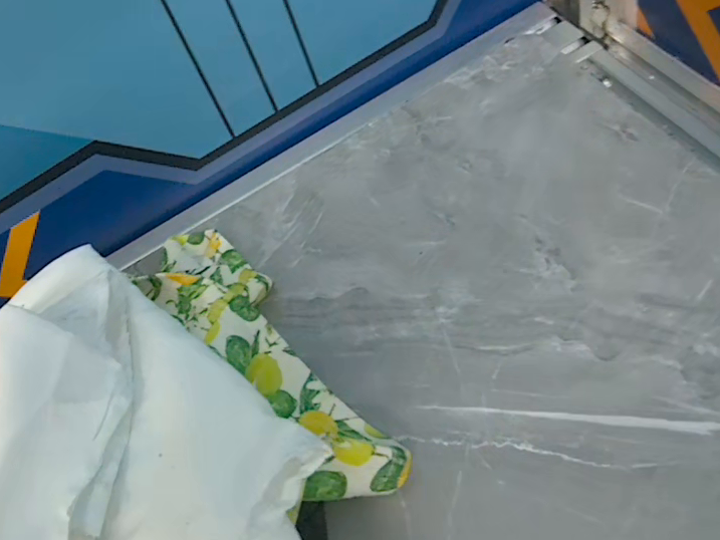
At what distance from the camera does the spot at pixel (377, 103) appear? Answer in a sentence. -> The range from the camera to the spot at pixel (377, 103) is 21 in.
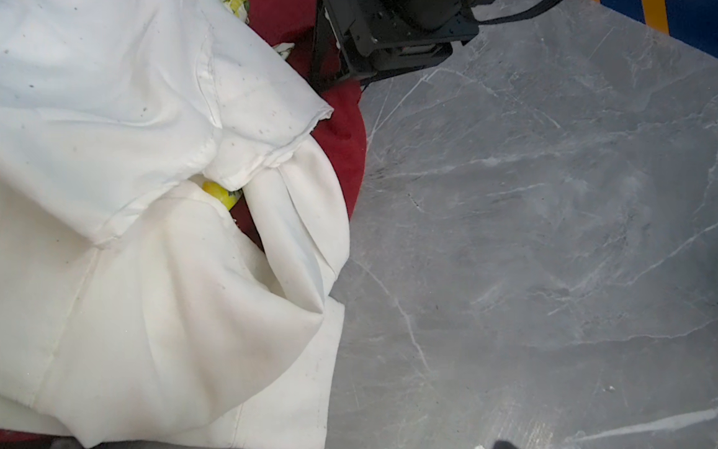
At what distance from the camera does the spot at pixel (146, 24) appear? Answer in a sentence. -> The range from the camera to the spot at pixel (146, 24) is 8 in.
